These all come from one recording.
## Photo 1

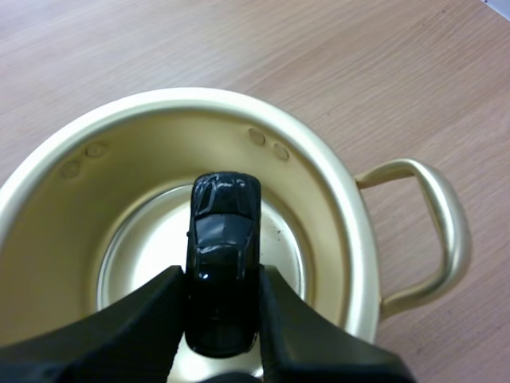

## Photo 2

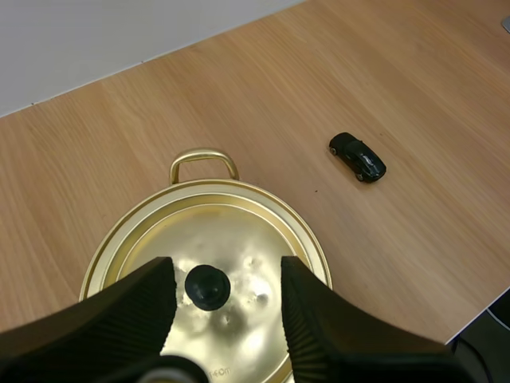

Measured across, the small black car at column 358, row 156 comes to 0.029 m.
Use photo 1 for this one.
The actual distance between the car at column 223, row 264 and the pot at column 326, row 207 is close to 0.048 m.
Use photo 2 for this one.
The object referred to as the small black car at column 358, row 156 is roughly 0.066 m long.
